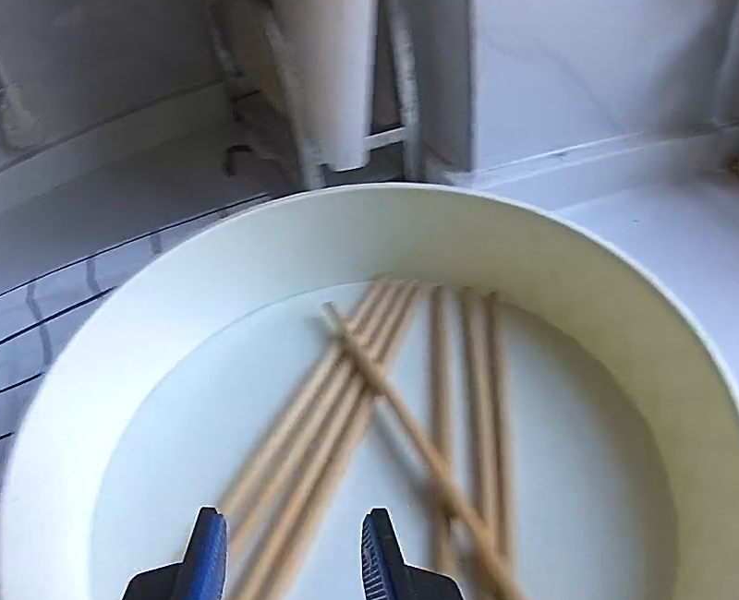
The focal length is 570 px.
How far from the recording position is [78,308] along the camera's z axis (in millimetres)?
336

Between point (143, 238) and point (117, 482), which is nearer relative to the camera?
point (117, 482)

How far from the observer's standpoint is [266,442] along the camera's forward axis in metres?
0.245

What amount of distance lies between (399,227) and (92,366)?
164mm

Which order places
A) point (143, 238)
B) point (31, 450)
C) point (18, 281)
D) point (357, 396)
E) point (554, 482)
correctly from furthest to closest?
point (18, 281)
point (143, 238)
point (357, 396)
point (554, 482)
point (31, 450)

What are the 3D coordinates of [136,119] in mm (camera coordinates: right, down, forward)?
(-209, -176, 482)

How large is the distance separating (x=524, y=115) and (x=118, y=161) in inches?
14.46

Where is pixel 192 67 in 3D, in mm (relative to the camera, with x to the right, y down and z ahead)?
(-154, -221, 479)

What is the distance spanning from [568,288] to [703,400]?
87 millimetres

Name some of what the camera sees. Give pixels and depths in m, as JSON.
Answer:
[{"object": "chopsticks", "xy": [435, 435], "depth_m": 0.244}, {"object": "white basin", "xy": [705, 361], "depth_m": 0.200}]

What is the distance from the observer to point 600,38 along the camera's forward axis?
319mm

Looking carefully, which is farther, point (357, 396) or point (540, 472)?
point (357, 396)

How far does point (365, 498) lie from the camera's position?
0.225 meters

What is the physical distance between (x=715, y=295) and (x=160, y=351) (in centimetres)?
34.0

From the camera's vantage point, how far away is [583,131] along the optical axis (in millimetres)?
366

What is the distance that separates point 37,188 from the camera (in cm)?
47.3

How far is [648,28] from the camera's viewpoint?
325mm

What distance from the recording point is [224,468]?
0.779ft
